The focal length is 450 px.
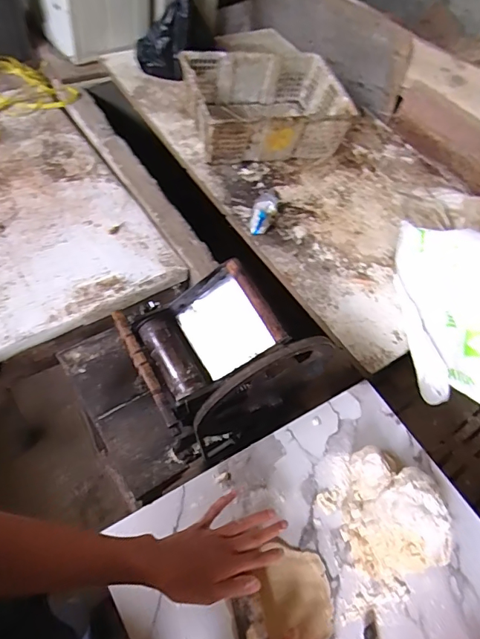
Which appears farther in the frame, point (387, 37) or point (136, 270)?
point (387, 37)

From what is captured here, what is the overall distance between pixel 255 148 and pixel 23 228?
0.685 metres

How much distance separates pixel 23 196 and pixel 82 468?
2.642ft

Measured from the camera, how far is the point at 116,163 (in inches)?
52.73

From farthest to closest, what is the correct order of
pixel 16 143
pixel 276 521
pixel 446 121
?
pixel 446 121
pixel 16 143
pixel 276 521

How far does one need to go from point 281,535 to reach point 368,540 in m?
0.117

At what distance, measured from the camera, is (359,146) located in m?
1.523

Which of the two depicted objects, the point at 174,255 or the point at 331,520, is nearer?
the point at 331,520

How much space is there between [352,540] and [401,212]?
105.9 cm

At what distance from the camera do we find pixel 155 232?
4.014 feet

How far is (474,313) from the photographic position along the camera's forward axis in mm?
1042

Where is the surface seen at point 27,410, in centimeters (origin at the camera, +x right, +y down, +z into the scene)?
(-71.3, 30.5, 151.0)

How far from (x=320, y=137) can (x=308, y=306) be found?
1.956ft

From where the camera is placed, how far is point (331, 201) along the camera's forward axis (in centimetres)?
136.0

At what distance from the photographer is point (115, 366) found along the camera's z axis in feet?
3.113

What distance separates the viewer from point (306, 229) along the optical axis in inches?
50.33

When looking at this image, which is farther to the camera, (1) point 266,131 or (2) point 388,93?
(2) point 388,93

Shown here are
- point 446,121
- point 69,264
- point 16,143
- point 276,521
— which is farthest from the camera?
point 446,121

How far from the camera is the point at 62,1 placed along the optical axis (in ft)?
4.877

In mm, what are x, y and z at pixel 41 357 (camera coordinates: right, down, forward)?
(-455, 86, 1033)

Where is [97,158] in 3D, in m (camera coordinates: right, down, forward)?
(-0.422, -0.477, 1.340)

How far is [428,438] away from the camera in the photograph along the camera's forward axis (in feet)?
3.788

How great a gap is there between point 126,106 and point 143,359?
109.4 cm
